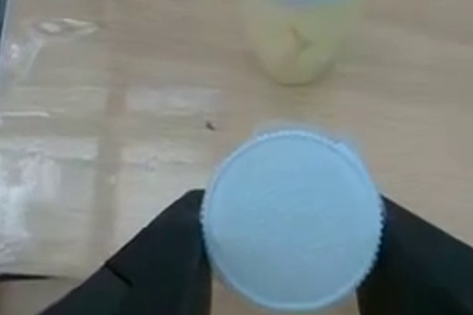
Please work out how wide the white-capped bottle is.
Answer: approx. 2.7 cm
